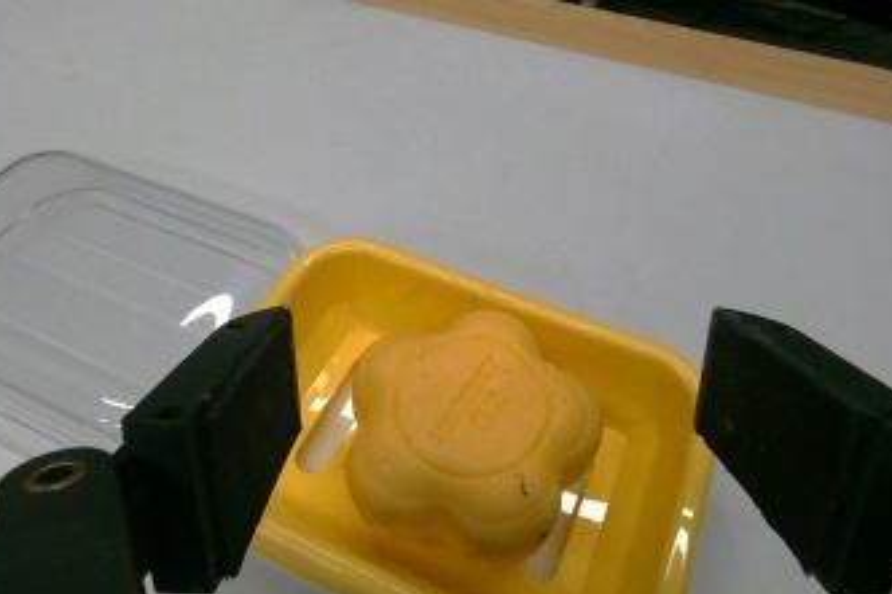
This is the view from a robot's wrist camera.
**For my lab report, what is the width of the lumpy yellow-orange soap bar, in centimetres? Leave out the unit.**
5.8

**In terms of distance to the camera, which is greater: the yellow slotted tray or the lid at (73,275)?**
lid

